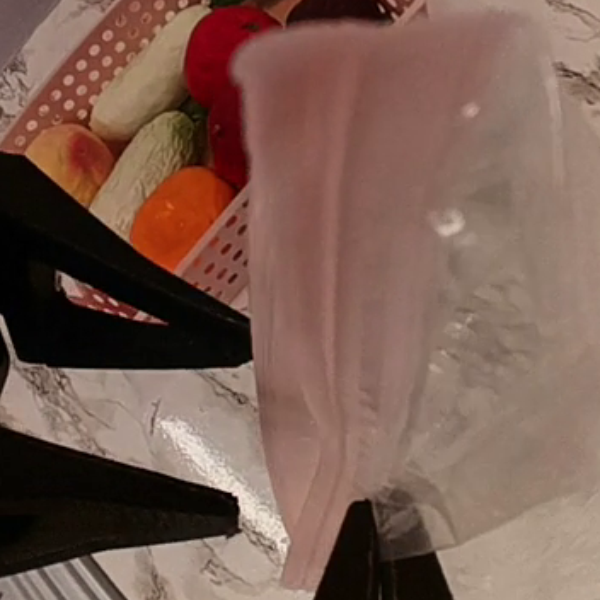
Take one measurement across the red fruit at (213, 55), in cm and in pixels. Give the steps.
Physical span: about 6.9 cm
Opposite edges: (188, 88), (253, 7)
Apparent span = sqrt((253 - 188)^2 + (88 - 7)^2) = 104 px
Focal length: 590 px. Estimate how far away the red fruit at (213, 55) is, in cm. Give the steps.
Depth = focal length * physical span / apparent span = 590 * 6.9 / 104 = 39.1 cm
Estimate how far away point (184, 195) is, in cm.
34.4
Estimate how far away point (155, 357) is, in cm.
14.7
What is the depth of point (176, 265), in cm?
33.2
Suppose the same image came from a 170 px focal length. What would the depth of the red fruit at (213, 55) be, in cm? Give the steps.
Depth = focal length * physical span / apparent span = 170 * 6.9 / 104 = 11.3 cm
